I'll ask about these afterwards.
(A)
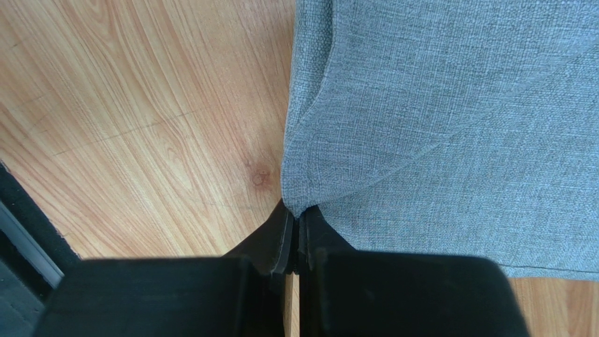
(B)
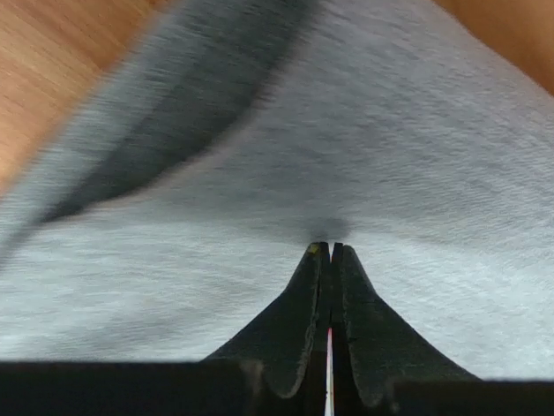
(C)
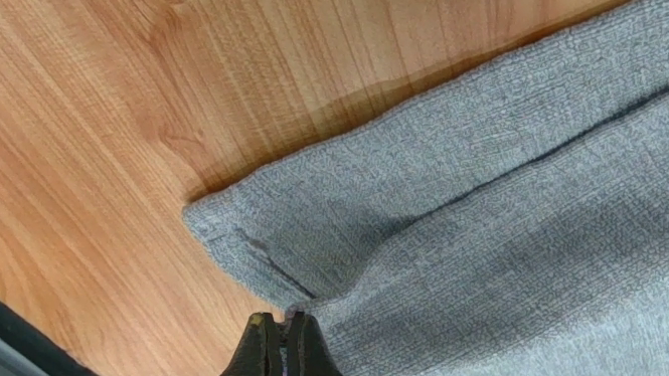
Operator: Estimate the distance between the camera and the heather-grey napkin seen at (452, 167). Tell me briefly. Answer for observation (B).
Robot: Roughly 129 mm.
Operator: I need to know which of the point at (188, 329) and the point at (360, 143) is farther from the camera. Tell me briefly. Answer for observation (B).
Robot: That would be the point at (188, 329).
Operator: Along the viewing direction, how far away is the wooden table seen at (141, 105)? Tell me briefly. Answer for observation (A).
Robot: Maybe 134 mm.
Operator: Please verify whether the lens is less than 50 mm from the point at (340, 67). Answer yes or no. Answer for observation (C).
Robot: no
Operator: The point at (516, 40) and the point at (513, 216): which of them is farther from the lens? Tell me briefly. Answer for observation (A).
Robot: My answer is the point at (513, 216).
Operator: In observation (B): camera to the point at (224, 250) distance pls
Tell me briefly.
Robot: Its depth is about 148 mm.
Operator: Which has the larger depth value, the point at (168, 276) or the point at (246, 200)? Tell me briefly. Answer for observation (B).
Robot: It's the point at (168, 276).
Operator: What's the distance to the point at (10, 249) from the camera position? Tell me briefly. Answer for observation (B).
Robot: 134 mm, roughly.
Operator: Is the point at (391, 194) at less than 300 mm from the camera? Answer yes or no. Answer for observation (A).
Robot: yes
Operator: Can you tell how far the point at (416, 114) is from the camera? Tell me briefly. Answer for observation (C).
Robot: Close to 134 mm.
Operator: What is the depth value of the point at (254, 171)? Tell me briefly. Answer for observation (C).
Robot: It's about 146 mm away.
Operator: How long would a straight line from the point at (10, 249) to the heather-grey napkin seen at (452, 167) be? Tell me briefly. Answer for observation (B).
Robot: Roughly 102 mm.
